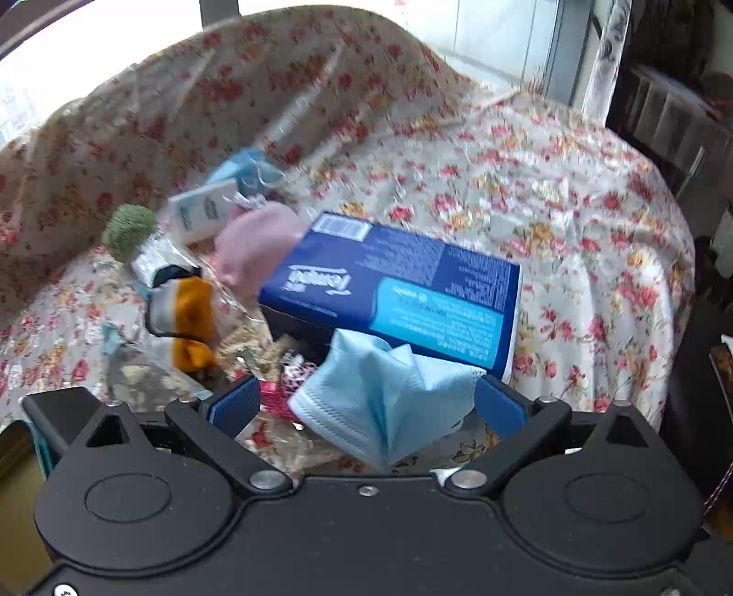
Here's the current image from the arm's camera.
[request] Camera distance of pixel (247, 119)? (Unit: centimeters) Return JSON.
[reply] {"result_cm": 37.3}
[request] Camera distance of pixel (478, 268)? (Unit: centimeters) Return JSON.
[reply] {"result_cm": 21.8}
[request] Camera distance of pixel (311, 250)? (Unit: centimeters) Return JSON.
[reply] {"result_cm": 22.9}
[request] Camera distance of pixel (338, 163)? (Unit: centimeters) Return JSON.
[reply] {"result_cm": 40.9}
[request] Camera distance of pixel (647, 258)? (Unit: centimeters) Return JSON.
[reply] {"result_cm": 30.1}
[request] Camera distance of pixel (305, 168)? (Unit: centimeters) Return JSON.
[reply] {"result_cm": 39.4}
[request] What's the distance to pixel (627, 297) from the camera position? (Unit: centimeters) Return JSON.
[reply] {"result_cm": 27.5}
